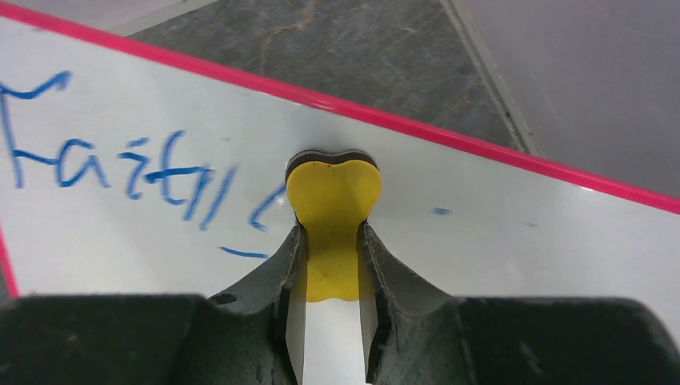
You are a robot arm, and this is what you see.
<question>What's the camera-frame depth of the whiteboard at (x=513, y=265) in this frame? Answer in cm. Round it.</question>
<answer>18 cm</answer>
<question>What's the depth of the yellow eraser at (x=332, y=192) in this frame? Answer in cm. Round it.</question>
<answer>14 cm</answer>
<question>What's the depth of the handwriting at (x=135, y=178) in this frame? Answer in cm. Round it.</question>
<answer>18 cm</answer>
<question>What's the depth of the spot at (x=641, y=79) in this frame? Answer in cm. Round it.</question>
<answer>26 cm</answer>
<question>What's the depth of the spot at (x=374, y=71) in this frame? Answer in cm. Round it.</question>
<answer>36 cm</answer>
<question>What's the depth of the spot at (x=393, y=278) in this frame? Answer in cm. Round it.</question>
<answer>9 cm</answer>
